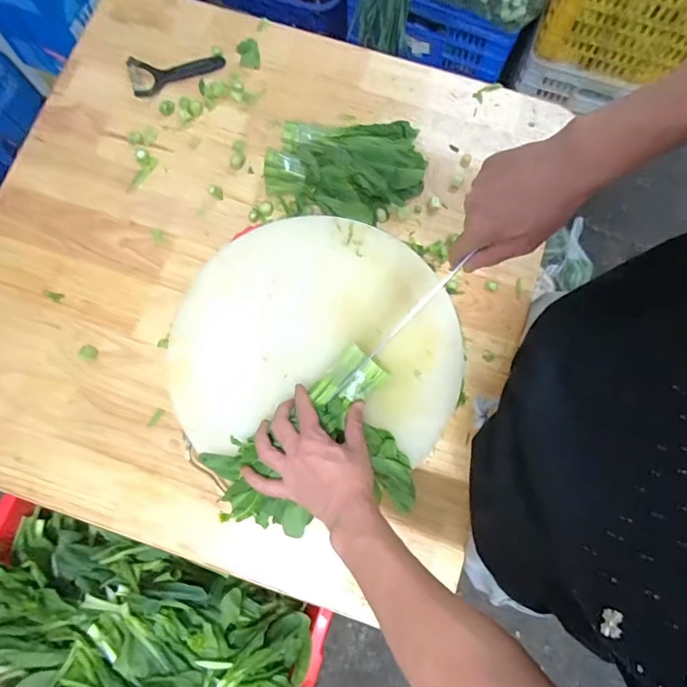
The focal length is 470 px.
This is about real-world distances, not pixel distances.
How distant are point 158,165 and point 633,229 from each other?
1420mm

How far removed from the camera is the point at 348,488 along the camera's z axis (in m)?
0.469

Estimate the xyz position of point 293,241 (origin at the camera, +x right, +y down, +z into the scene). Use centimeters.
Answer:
(-6.7, -13.7, 63.6)

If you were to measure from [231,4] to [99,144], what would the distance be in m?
1.096

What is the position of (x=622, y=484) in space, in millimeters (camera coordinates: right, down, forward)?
(178, 90, 303)

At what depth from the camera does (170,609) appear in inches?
25.62

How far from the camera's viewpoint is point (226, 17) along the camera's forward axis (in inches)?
29.87

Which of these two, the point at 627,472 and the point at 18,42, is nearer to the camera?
the point at 627,472

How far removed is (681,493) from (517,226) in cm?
23.2

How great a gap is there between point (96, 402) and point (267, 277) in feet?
0.918

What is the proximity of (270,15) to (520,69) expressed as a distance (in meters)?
0.777

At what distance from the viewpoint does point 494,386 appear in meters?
0.635

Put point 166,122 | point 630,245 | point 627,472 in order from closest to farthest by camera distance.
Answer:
point 627,472 → point 166,122 → point 630,245

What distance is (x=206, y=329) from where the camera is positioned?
0.600 metres

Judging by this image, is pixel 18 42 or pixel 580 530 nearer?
pixel 580 530

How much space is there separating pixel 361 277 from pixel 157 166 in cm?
35.4

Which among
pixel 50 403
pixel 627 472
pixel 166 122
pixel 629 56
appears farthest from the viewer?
pixel 629 56

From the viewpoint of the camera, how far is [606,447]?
32.3cm

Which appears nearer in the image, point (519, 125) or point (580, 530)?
point (580, 530)

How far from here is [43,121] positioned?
0.714 meters

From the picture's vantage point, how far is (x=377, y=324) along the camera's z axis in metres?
0.611

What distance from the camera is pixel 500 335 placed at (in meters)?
0.653

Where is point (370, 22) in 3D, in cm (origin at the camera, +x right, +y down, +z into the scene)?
(6.5, -78.3, 115.9)
